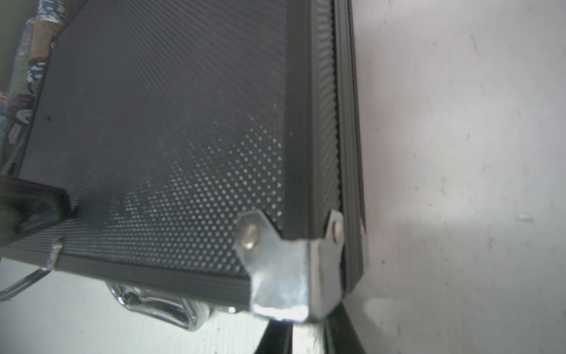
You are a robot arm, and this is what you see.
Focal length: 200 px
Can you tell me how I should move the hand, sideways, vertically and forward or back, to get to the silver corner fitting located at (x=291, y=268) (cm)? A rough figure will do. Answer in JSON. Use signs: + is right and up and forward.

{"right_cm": 0, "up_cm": 5, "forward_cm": -3}

